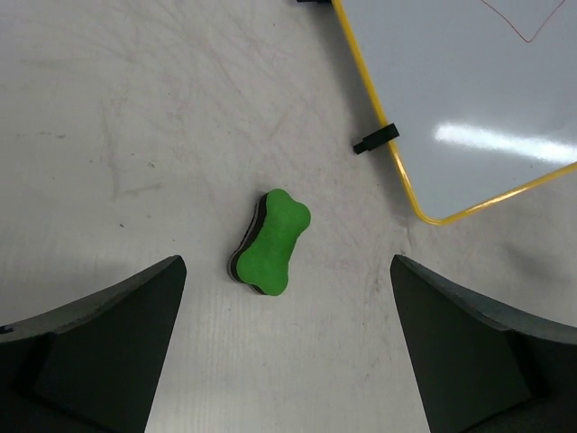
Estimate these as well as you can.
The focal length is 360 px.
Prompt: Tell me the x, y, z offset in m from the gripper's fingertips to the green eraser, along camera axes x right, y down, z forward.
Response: [-0.019, 0.010, 0.085]

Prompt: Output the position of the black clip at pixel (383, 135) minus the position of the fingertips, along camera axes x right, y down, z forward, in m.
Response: [0.082, -0.092, 0.157]

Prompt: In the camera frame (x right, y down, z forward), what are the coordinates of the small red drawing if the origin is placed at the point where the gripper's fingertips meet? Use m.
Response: [0.220, -0.185, 0.159]

